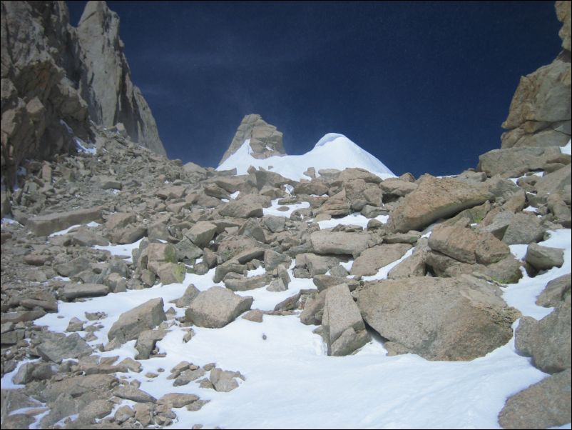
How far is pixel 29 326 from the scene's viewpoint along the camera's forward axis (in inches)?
254

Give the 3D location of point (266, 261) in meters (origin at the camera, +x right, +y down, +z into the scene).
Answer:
(-0.54, 1.26, 10.91)

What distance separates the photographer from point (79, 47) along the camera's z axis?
3344 centimetres

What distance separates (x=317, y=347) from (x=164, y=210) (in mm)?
10832

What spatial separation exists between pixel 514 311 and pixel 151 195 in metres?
15.4

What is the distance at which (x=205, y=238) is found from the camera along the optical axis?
12.1 m

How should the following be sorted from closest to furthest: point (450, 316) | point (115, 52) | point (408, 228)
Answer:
point (450, 316)
point (408, 228)
point (115, 52)

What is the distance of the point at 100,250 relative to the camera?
11.7 m

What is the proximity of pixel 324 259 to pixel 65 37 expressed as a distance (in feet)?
97.0

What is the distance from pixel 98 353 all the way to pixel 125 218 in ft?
25.4

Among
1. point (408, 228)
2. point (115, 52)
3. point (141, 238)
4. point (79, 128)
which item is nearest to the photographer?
point (408, 228)

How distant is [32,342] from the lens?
6059 millimetres

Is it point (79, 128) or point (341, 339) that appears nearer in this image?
point (341, 339)

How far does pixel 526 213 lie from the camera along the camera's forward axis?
8.55 metres

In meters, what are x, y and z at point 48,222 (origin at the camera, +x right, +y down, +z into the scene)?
(-6.53, 0.21, 10.98)

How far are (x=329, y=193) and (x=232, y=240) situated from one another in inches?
260

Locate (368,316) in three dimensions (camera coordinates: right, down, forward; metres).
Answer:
(1.41, 1.73, 6.85)

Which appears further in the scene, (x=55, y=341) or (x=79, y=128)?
(x=79, y=128)

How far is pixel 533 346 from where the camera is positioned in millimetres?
4668

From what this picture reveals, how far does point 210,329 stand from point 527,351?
531 cm

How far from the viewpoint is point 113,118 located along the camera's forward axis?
35.6 m

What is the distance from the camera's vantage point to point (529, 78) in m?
10.3

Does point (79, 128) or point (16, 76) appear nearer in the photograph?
point (16, 76)
